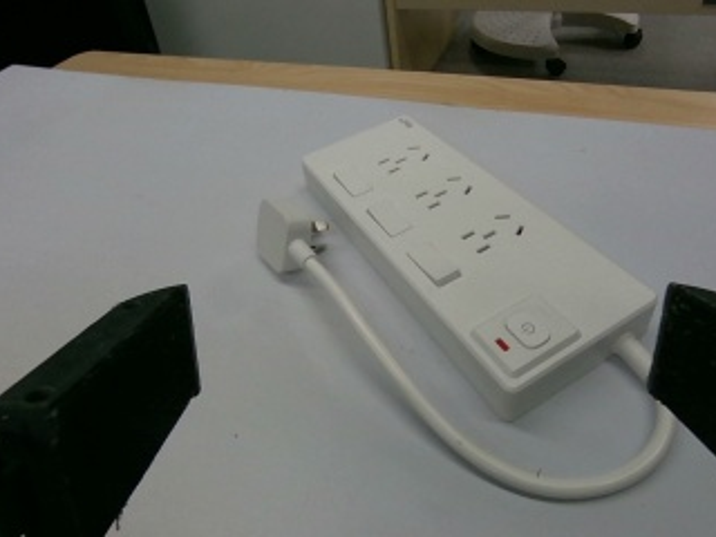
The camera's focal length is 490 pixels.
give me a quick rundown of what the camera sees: A white power strip lies on a pale tabletop, with its cord looping round so the plug rests beside it. Dark gripper jaws show at the left and right edges. Behind the table there's a light wood edge and part of a wheeled chair base on the floor.
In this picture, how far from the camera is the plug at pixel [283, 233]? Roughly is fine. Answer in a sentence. I'd say 27 cm.
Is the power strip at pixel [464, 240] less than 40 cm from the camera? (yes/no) Yes
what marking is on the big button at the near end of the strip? a power symbol
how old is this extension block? Can't tell its age from a photo.
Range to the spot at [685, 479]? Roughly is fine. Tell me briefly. Looks like 18 cm.
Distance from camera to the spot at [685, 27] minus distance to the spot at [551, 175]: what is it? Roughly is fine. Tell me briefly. Around 150 cm, I think.
